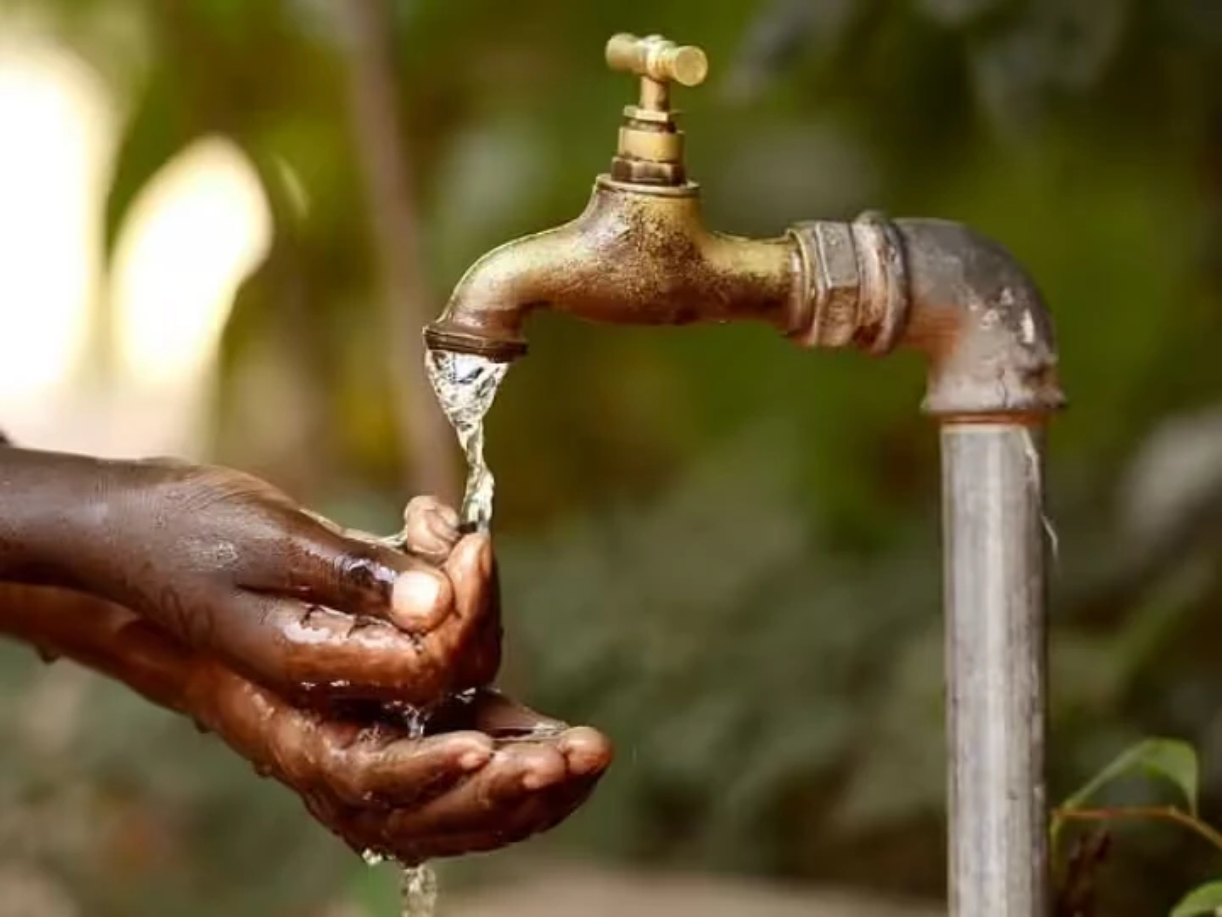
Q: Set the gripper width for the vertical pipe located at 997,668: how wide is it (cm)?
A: 2.1 centimetres.
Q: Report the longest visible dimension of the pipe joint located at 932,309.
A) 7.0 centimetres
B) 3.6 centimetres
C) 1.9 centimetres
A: A
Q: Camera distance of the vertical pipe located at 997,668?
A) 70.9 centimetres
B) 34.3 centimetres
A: A
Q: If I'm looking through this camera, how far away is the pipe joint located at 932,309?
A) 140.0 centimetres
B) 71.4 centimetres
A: B
